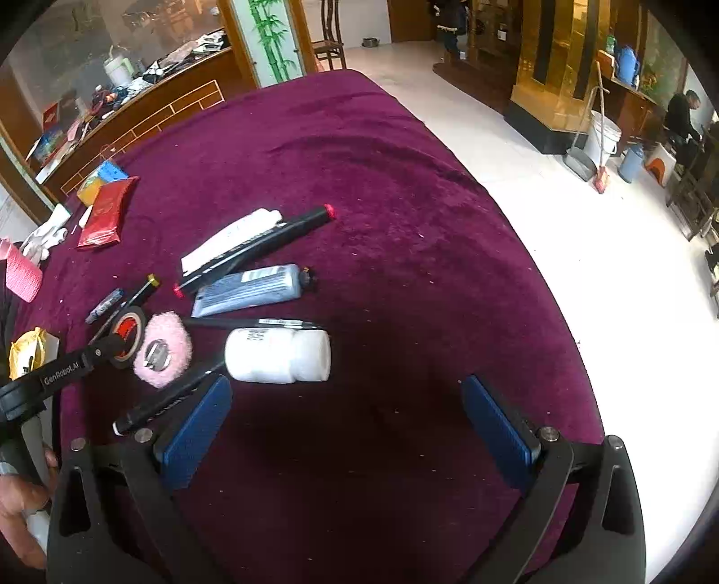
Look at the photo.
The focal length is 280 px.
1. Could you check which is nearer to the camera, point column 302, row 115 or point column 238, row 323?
In the depth comparison of point column 302, row 115 and point column 238, row 323, the closer one is point column 238, row 323.
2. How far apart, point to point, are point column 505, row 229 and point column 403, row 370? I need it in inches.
Measured in 3D, the distance from point column 505, row 229 to point column 403, row 370 is 5.6 in.
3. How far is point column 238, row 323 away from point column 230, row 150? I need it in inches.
The actual distance between point column 238, row 323 and point column 230, row 150 is close to 10.9 in.
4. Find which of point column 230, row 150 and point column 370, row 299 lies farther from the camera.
Out of point column 230, row 150 and point column 370, row 299, the one further from the camera is point column 230, row 150.
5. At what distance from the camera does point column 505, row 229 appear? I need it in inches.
In camera coordinates, point column 505, row 229 has a depth of 7.7 in.
